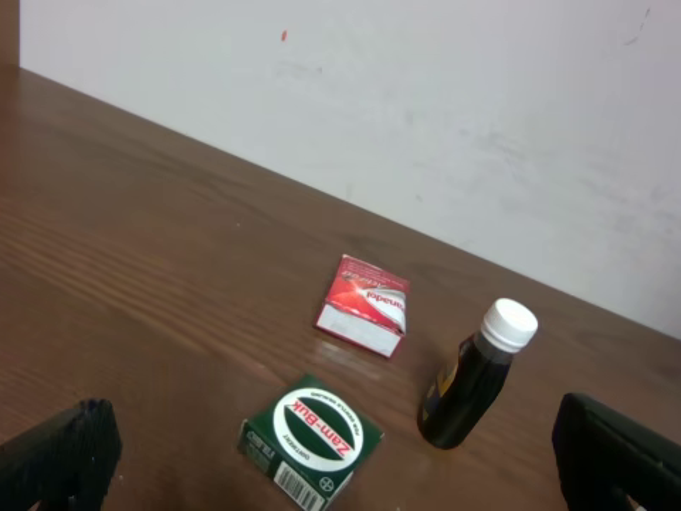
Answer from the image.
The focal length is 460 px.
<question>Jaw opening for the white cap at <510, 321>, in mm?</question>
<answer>29 mm</answer>
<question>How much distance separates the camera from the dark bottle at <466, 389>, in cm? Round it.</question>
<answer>30 cm</answer>
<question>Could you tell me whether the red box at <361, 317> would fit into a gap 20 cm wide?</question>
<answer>yes</answer>
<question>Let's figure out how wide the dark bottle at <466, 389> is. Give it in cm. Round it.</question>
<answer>3 cm</answer>
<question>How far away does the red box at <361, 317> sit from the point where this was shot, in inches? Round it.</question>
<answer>14 in</answer>
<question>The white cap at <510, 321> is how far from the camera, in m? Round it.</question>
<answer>0.28 m</answer>
